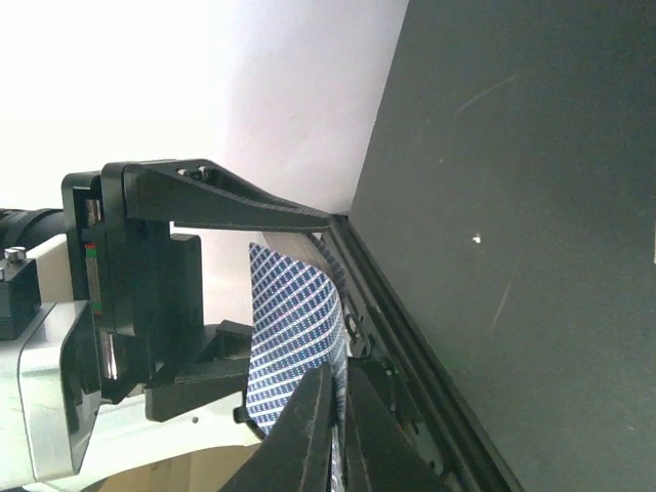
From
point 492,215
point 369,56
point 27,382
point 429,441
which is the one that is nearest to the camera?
point 27,382

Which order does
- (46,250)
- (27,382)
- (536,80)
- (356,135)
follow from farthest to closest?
1. (356,135)
2. (536,80)
3. (46,250)
4. (27,382)

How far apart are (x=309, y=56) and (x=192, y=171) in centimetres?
40.3

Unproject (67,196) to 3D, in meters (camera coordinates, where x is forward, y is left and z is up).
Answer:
(0.152, 0.098, 0.020)

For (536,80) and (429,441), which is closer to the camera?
(536,80)

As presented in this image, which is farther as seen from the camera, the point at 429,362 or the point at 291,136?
the point at 291,136

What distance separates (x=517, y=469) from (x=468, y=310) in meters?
0.11

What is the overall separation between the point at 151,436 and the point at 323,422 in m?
0.33

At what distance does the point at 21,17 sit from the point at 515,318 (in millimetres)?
563

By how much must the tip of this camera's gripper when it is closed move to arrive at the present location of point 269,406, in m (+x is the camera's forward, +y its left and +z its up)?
(0.030, 0.020, -0.017)

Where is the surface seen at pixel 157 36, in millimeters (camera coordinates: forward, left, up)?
(463, 194, 246)

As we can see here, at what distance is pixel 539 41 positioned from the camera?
265 mm

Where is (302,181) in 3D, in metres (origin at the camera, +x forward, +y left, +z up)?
(0.608, 0.032, 0.099)

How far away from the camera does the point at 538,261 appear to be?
255 mm

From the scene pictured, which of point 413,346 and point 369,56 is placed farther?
point 369,56

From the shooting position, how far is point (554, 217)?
0.809 feet

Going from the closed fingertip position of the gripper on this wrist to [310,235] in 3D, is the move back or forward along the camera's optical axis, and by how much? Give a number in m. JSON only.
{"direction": "forward", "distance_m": 0.071}

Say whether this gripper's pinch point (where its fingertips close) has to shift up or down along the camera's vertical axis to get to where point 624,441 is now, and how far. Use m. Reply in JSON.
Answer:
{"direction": "down", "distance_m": 0.064}

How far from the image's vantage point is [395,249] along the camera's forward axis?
436 mm

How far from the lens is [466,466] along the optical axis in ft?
0.99

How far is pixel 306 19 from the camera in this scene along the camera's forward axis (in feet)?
1.61

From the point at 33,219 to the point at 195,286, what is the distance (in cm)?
7.7

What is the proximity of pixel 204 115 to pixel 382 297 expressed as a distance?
32.8 centimetres

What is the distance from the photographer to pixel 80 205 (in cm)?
15.4

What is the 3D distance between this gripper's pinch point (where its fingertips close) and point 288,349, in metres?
0.02

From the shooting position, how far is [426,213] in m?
0.38

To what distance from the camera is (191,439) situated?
0.34 metres
